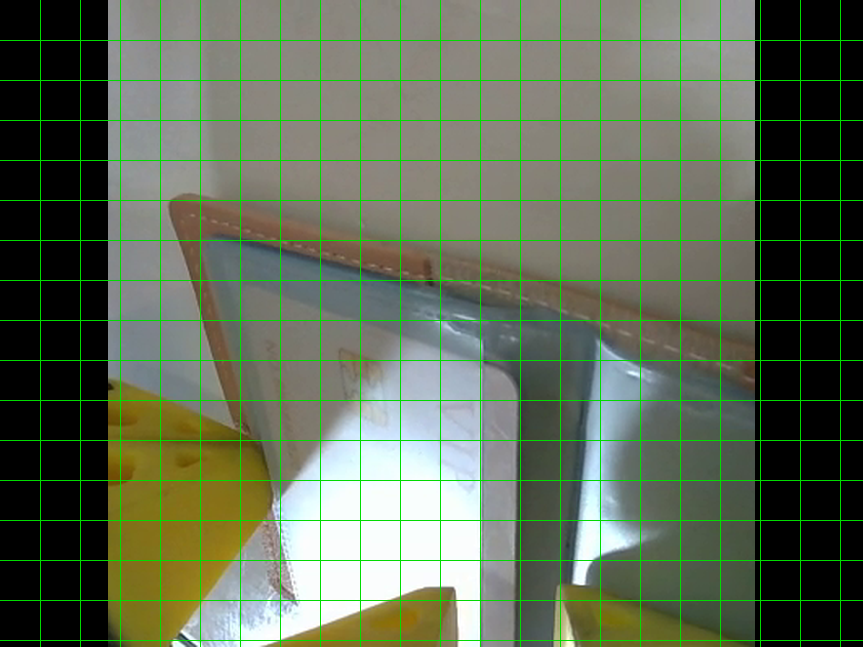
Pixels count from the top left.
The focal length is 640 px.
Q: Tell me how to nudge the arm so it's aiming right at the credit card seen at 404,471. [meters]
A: Left 0.017 m, up 0.014 m.
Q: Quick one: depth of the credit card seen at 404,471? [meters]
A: About 0.103 m.
